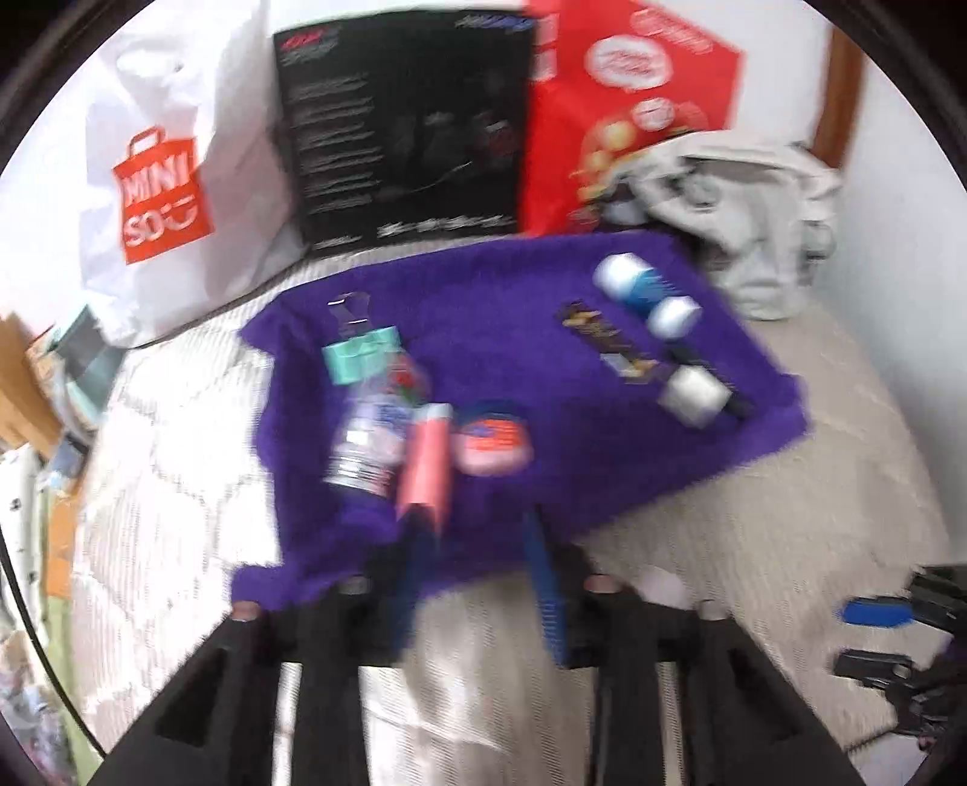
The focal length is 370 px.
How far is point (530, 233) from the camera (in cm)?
34.2
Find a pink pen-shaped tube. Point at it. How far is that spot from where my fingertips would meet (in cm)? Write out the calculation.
Where the fingertips would meet: pixel (477, 516), depth ≈ 13.1 cm
Pink pen-shaped tube: pixel (426, 463), depth ≈ 18.0 cm
Ahead = object depth − fingertip depth = 18.0 − 13.1 = 4.9 cm
Right of the fingertips ≈ -2.5 cm
Down from the fingertips ≈ -1.3 cm
Total distance = √(ahead² + right² + down²) = √(4.9² + (-2.5)² + (-1.3)²) = 5.7 cm
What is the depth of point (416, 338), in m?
0.249
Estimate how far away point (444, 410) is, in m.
0.201
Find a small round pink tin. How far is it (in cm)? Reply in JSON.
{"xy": [493, 446], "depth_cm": 18.5}
